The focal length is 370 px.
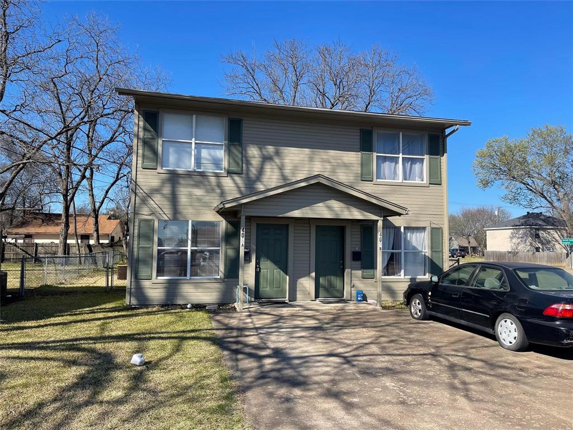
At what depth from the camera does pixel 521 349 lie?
5.67 m

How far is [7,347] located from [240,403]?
168 inches

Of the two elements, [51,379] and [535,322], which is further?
[535,322]

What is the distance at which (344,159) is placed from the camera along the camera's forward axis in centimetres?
1066

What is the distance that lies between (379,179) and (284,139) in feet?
9.85

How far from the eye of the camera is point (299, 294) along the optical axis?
10.0 meters

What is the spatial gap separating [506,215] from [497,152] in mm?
38979

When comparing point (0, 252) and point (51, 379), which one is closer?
point (51, 379)

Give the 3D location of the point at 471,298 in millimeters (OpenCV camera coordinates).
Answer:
(3287, 1472, 6559)

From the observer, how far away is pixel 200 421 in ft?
11.4

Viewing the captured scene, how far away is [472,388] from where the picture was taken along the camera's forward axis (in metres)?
4.40

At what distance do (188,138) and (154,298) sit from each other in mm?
4232

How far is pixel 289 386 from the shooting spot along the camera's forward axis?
446cm

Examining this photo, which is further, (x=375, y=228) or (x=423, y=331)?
(x=375, y=228)

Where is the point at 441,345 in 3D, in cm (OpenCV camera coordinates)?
(262, 219, 623)

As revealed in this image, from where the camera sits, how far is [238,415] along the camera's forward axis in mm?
3627

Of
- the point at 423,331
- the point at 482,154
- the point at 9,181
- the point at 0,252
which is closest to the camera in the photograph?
the point at 423,331

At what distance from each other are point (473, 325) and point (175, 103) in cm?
833

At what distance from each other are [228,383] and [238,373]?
382 mm

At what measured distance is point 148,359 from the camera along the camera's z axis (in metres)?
5.31

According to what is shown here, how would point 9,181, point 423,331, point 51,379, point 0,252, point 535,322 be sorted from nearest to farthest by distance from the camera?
point 51,379
point 535,322
point 423,331
point 0,252
point 9,181

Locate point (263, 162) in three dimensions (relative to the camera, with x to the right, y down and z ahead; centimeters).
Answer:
(-62, -144, 1017)

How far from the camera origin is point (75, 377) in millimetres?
4566
